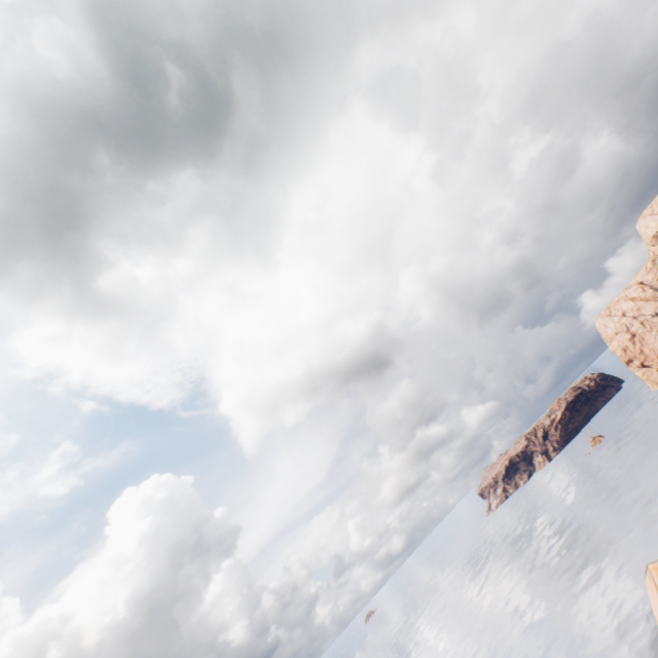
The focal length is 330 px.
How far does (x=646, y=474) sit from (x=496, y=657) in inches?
1976

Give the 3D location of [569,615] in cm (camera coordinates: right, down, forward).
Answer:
(4159, 4961, 5700)

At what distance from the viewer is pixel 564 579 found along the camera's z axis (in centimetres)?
6706

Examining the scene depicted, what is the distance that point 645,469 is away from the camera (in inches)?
2950

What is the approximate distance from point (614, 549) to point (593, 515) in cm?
2054

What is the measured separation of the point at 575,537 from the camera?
77.7 metres

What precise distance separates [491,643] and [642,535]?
4031 cm

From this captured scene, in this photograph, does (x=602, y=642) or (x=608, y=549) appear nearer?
(x=602, y=642)

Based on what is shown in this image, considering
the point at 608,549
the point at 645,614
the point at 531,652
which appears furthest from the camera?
the point at 608,549

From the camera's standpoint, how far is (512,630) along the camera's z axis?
68.6 m

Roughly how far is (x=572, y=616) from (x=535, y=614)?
43.4 feet

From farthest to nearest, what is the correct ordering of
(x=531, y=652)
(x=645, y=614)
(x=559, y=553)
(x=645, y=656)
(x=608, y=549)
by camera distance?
(x=559, y=553) → (x=608, y=549) → (x=531, y=652) → (x=645, y=614) → (x=645, y=656)

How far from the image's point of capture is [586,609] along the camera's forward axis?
54.5m

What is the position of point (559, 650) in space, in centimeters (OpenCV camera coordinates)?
(3659, 5093, 5216)

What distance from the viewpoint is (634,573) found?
51.6 m

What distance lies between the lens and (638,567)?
51844 millimetres

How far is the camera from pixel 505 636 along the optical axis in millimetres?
69062

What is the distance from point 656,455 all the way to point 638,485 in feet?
32.5

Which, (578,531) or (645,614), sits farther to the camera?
(578,531)

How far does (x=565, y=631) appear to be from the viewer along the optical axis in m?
54.3

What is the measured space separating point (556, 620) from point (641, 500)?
1154 inches

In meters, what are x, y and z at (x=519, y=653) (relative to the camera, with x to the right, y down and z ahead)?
(35.00, 59.53, 60.38)
